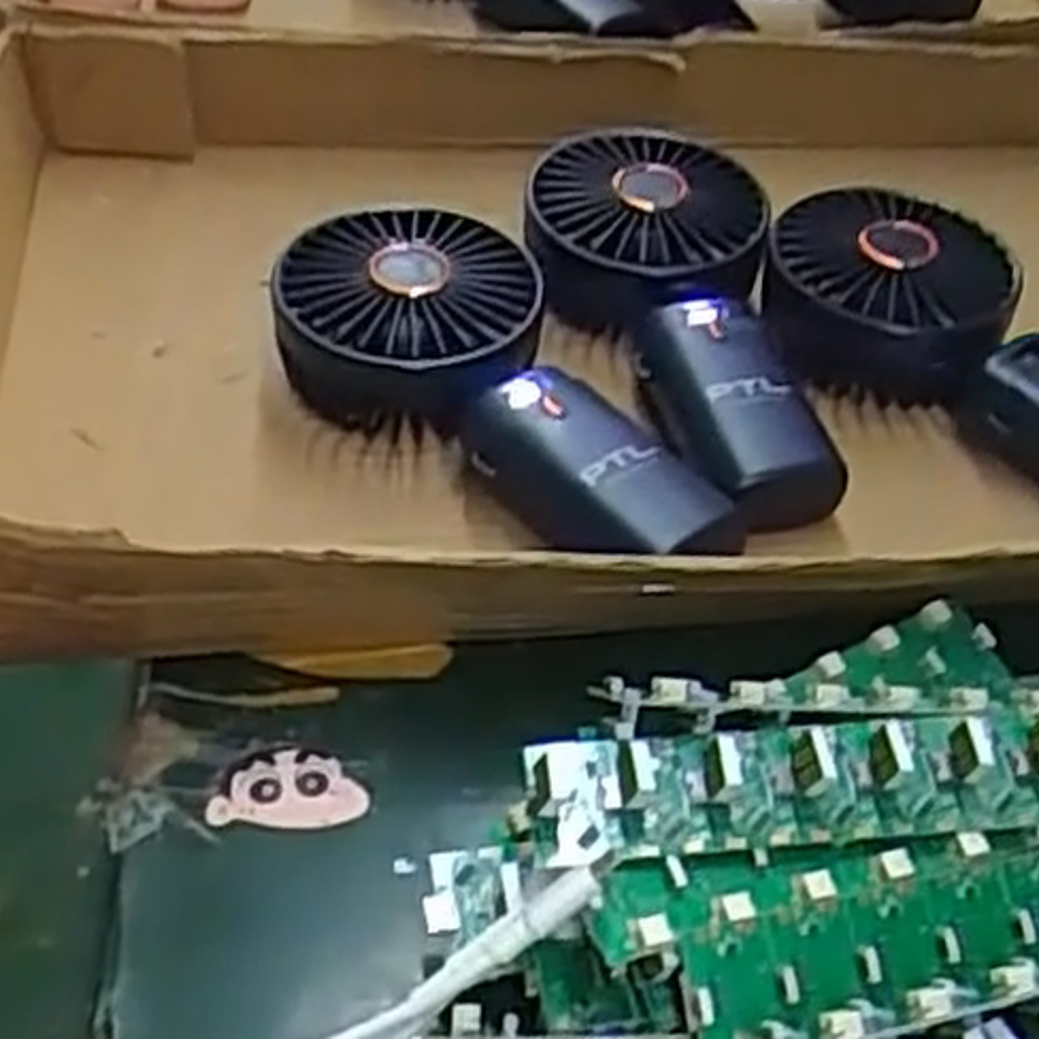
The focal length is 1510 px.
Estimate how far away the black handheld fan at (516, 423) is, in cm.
49.3
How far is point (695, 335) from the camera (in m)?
0.504
